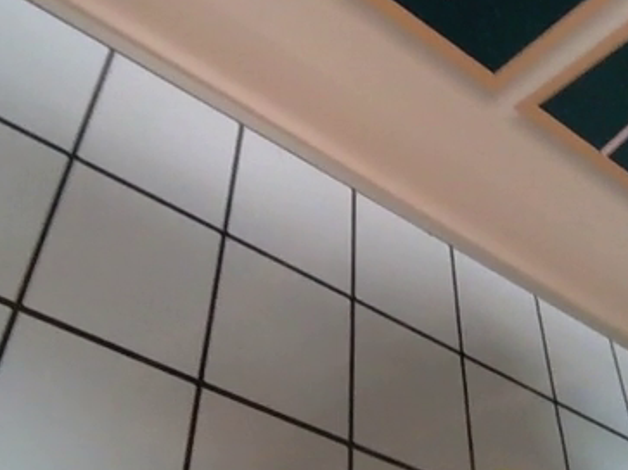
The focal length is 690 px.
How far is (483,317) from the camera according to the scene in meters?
0.54

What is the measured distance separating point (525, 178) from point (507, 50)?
0.12m

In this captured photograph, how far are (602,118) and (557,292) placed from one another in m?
0.18

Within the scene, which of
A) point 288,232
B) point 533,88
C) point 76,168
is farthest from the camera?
point 533,88

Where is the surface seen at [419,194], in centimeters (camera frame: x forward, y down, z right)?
(56.4, -3.2, 8.2)

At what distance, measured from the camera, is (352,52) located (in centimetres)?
47.4

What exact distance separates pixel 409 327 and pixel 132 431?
22.6cm

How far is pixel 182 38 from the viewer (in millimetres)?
461

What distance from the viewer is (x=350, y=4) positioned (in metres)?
0.45

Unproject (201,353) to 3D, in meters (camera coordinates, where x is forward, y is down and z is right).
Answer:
(0.353, 0.062, -0.059)

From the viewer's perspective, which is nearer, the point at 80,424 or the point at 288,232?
the point at 80,424

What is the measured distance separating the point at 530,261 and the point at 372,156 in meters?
0.18

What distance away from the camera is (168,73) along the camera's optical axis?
1.477ft

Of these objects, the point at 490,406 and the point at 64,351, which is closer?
the point at 64,351

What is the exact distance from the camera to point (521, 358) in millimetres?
543

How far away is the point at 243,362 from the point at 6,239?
0.14 m

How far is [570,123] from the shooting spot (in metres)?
0.52

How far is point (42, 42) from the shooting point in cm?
39.0

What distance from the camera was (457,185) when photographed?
0.56 m

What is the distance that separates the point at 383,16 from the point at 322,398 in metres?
0.24

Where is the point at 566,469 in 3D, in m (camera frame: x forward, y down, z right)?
(0.509, 0.167, 0.177)

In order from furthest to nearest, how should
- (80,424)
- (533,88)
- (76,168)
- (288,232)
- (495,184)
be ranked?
(495,184), (533,88), (288,232), (76,168), (80,424)

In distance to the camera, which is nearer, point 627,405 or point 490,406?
point 490,406
